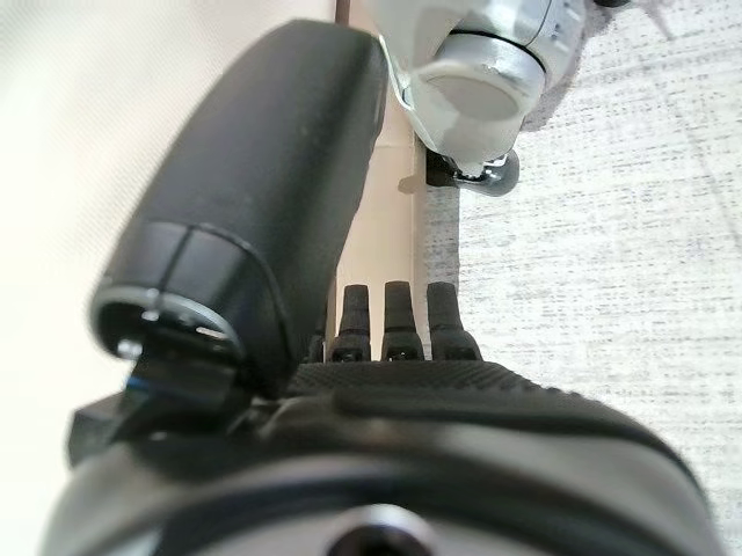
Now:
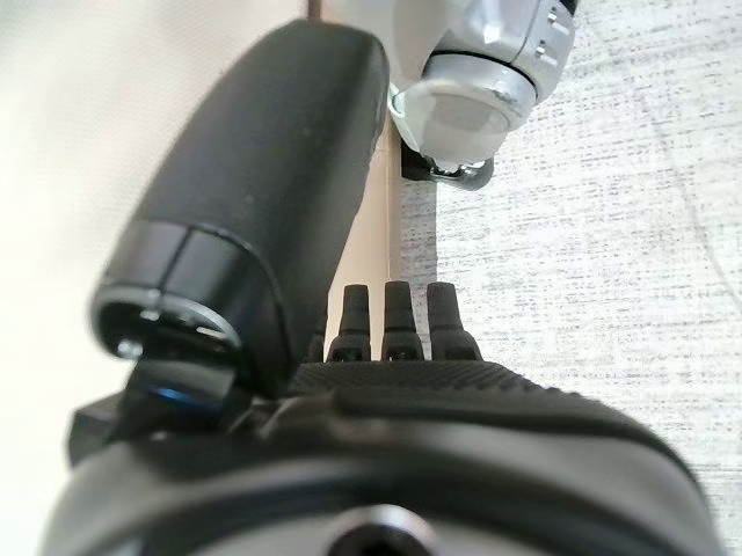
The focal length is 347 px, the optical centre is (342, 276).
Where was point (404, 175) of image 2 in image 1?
[427, 181]
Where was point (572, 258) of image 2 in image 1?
[603, 267]
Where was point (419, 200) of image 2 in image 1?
[441, 206]
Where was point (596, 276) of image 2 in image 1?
[630, 286]
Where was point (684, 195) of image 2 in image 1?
[723, 202]
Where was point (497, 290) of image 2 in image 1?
[523, 299]
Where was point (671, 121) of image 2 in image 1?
[707, 126]
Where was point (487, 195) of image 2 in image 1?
[513, 201]
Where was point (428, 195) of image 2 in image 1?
[451, 201]
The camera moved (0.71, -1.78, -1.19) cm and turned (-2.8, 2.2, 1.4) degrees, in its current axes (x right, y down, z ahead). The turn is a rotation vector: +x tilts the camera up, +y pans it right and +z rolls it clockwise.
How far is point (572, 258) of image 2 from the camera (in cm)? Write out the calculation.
Match in image 1: (603, 267)
Lens distortion: small
Without the rotation = (603, 267) rotated by (2.8, -2.2, -1.4) degrees = (583, 244)
Parallax in y = 244 - 258 = -14 px
Pixels from centre = 244 - 276 = -32 px
Depth = (focal length * move down - pixels from centre * move ahead) / parallax = (347 * (-1.78) - (-32) * (-1.19)) / (-14) = (-617.66 - 38.08) / (-14) = -655.74 / (-14) = 46.8 cm
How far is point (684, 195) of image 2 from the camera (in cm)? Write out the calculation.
Match in image 1: (723, 202)
Lens distortion: small
Without the rotation = (723, 202) rotated by (2.8, -2.2, -1.4) degrees = (697, 178)
Parallax in y = 178 - 195 = -17 px
Pixels from centre = 178 - 276 = -98 px
Depth = (focal length * move down - pixels from centre * move ahead) / parallax = (347 * (-1.78) - (-98) * (-1.19)) / (-17) = (-617.66 - 116.62) / (-17) = -734.28 / (-17) = 43.2 cm
